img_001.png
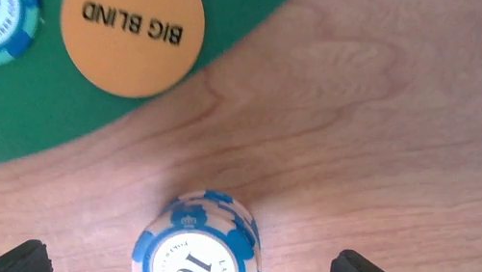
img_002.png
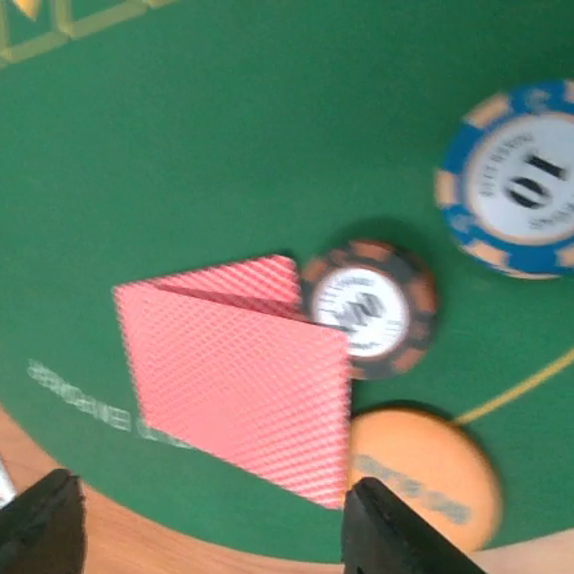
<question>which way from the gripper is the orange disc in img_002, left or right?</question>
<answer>right</answer>
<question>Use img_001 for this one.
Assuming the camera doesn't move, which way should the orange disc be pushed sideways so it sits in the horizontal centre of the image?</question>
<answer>right</answer>
